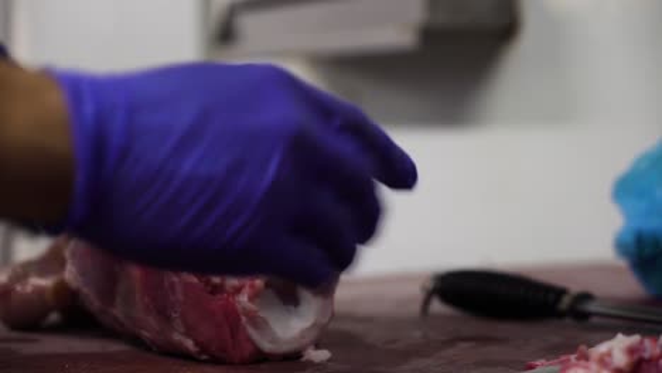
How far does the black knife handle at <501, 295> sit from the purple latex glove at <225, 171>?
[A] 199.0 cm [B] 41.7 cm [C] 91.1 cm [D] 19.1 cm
[B] 41.7 cm
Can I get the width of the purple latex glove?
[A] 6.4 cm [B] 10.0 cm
[B] 10.0 cm
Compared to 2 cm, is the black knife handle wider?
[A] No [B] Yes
[B] Yes
